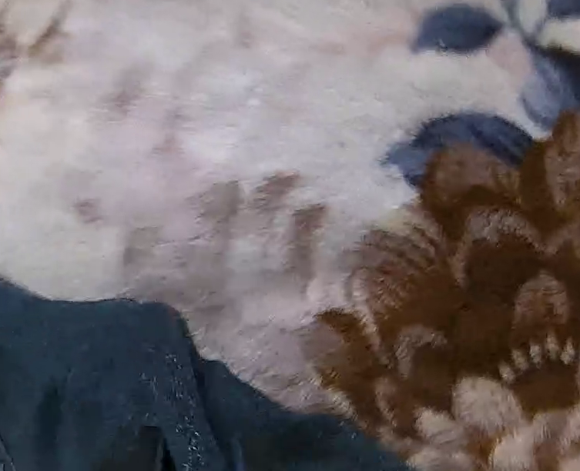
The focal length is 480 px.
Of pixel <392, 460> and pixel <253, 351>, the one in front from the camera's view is pixel <392, 460>.
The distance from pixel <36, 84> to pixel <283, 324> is 17.8cm.
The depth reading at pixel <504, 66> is 12.6cm.
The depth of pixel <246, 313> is 15.3cm.
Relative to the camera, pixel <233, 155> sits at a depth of 15.9cm.
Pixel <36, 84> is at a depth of 21.1cm.
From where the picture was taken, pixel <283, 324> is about 14.7cm away.
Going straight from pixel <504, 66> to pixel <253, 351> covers 12.1cm.
